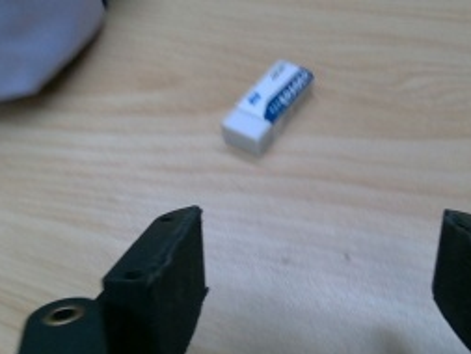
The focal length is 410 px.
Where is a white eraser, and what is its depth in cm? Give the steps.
Location: (257, 116)
Edges: (249, 92), (286, 120)
Size in pixels = √((286 − 249)² + (120 − 92)²) = 46 px
True size ≈ 1.8 cm
Distance from the camera = focal length × true size / size in pixels = 410 × 1.8 / 46 = 16.0 cm
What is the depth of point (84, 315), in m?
0.065
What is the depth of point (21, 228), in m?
0.141
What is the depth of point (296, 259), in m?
0.133
